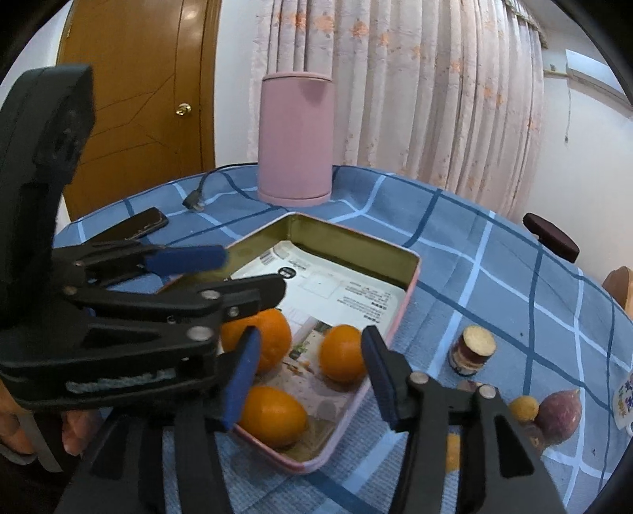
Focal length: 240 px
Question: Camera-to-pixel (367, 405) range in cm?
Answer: 14.0 cm

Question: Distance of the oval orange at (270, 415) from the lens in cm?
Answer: 10.0 cm

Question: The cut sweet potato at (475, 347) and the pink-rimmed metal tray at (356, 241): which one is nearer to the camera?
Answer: the cut sweet potato

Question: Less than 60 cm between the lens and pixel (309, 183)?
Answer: yep

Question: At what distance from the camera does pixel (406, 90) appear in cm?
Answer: 86.9 cm

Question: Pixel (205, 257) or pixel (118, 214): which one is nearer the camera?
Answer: pixel (205, 257)

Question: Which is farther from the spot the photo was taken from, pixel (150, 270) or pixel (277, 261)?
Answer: pixel (277, 261)

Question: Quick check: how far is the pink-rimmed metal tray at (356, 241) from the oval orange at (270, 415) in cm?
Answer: 18.3 cm

